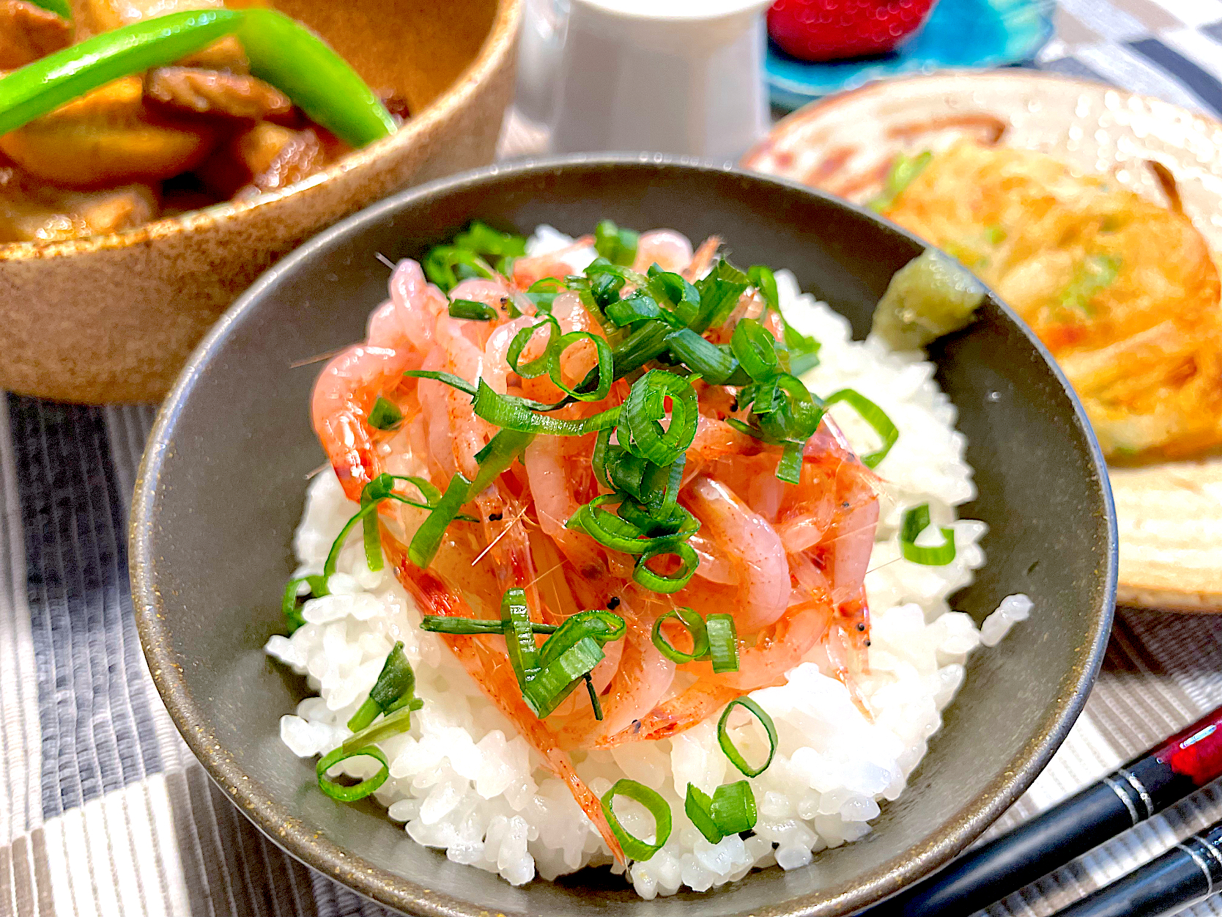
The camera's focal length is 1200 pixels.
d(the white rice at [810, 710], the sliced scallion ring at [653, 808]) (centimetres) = 2.3
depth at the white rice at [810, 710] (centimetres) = 14.4
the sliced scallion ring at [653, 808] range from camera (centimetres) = 13.7
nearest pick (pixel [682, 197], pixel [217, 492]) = pixel [217, 492]
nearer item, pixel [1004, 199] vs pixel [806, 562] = pixel [806, 562]
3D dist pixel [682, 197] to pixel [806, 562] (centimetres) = 6.7
